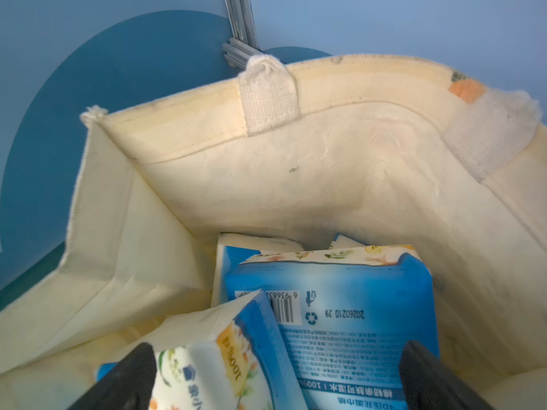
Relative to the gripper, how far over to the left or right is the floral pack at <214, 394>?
left by 0.025 m
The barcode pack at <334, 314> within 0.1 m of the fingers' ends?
yes
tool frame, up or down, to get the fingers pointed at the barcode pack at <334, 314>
down
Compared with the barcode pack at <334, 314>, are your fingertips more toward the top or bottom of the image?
bottom
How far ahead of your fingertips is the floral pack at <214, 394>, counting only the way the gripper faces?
approximately 0.006 m
